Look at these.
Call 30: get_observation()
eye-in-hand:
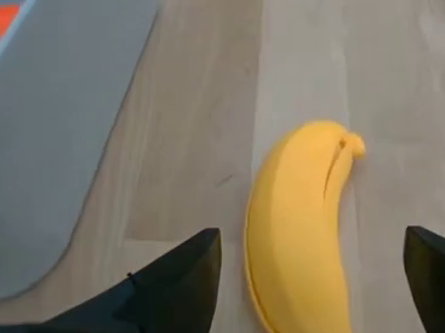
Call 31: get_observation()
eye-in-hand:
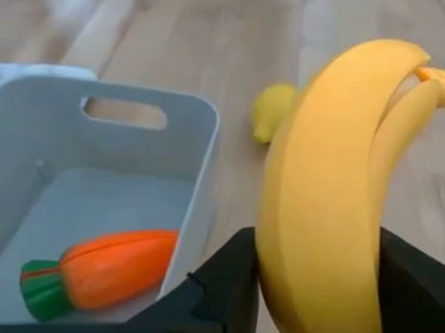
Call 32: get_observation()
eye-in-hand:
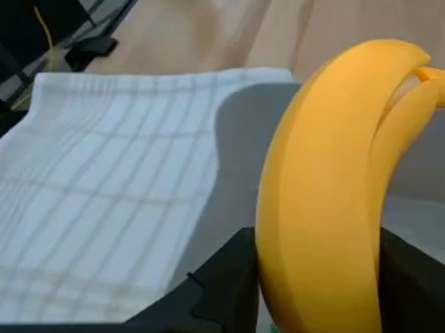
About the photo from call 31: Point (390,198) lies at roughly 282 mm from the camera.
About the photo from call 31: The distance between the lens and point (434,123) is 333 mm.
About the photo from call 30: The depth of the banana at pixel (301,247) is 123 mm.
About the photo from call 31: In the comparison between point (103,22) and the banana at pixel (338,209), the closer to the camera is the banana at pixel (338,209).
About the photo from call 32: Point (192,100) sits 320 mm from the camera.
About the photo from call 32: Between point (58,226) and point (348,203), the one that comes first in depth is point (348,203).
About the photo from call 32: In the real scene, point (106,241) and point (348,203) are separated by 198 mm, point to point.
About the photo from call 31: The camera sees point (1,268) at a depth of 259 mm.
